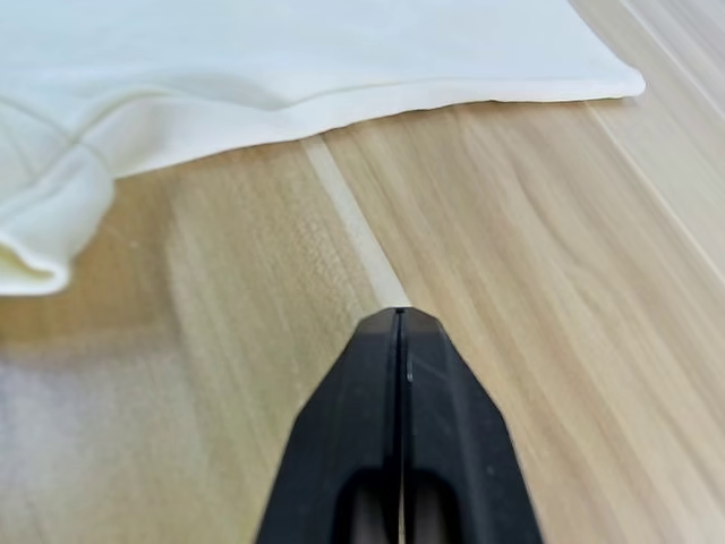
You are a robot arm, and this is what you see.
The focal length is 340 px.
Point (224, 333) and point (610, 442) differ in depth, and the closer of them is point (224, 333).
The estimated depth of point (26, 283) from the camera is 3 in.
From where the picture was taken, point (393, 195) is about 5 in away.
